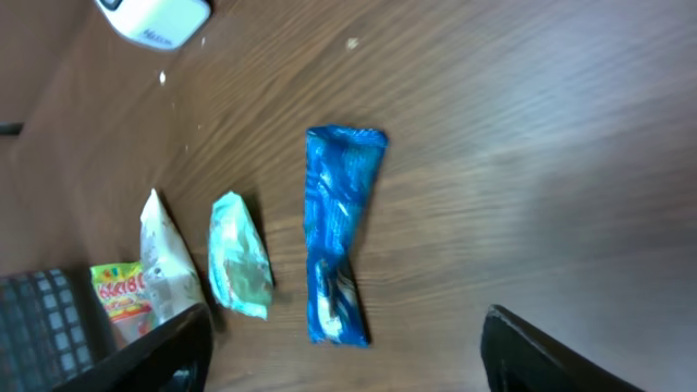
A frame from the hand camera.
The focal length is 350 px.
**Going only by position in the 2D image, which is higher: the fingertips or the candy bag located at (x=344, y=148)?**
the candy bag located at (x=344, y=148)

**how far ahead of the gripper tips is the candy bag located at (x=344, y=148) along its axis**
18.3 cm

